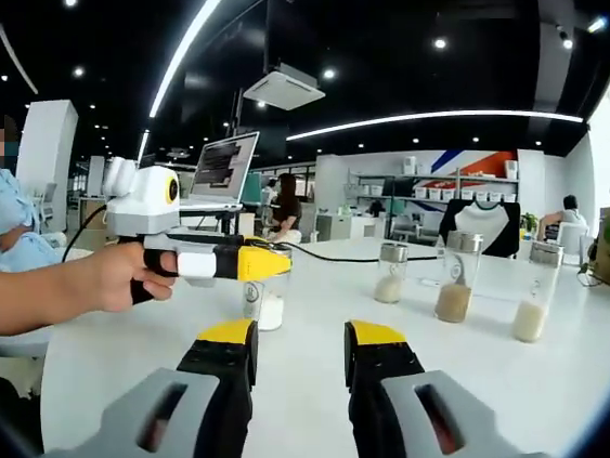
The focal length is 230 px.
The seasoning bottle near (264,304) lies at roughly twenty-two centimetres from the camera.
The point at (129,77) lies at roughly two hundred thirty-six centimetres from the camera.
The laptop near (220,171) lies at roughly seventy-four centimetres from the camera.
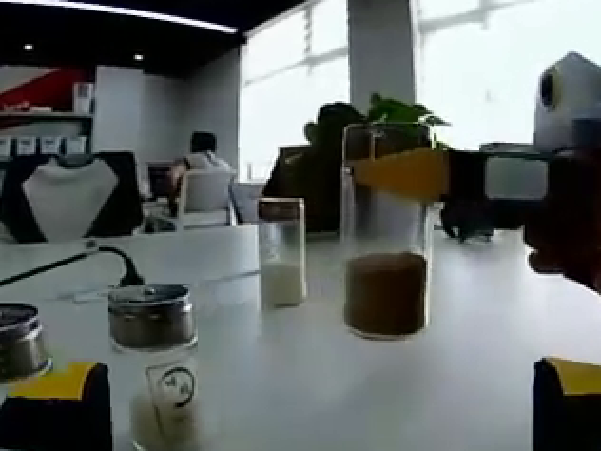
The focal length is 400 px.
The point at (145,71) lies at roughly four hundred ninety-six centimetres from the camera.
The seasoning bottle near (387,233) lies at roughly twenty-one centimetres from the camera.
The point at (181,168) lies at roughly two hundred sixty-six centimetres from the camera.
